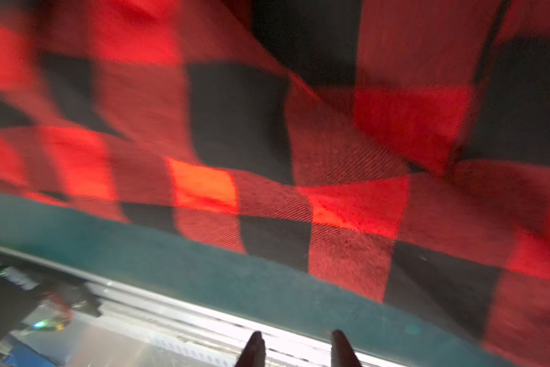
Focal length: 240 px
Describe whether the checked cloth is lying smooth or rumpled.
Rumpled, with folds
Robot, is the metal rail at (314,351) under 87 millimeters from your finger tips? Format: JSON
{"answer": false}
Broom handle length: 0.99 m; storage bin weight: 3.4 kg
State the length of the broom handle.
0.99 m
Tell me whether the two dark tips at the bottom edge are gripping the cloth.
No, the two dark tips aren't gripping the cloth.
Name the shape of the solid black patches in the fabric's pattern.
Roughly square
